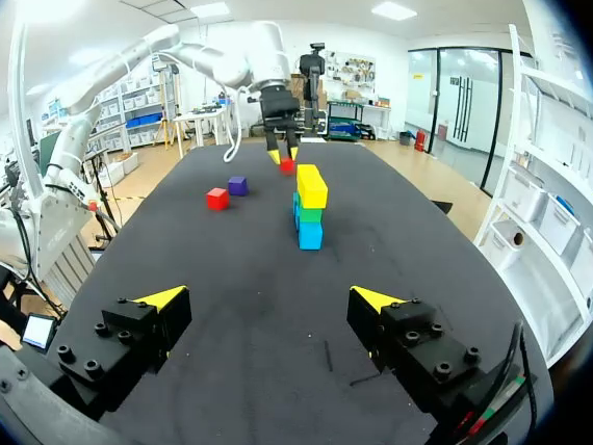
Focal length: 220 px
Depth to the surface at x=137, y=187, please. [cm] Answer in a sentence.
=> From the viewpoint of this photo, the surface at x=137, y=187 is 214.9 cm away.
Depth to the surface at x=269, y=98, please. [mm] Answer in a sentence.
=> From the lens, the surface at x=269, y=98 is about 426 mm away.
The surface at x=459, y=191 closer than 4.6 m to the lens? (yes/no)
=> Yes
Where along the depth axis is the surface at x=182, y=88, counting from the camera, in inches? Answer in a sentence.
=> The distance between the lens and the surface at x=182, y=88 is 133.7 in.
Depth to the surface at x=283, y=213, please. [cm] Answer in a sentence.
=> From the lens, the surface at x=283, y=213 is about 39.5 cm away.
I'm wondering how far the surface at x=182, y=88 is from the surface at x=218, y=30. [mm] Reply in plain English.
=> Straight-line distance, the surface at x=218, y=30 to the surface at x=182, y=88: 1427 mm.
